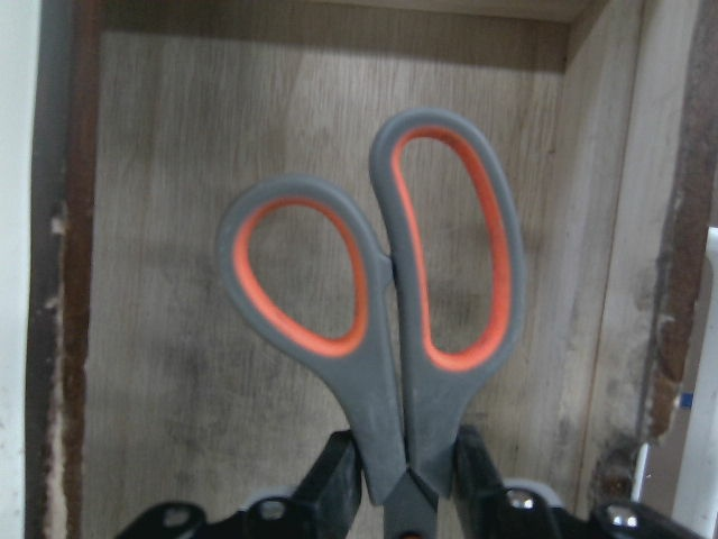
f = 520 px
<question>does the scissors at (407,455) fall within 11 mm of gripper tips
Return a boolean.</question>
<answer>false</answer>
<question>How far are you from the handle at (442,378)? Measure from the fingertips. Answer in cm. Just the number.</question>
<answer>3.9</answer>
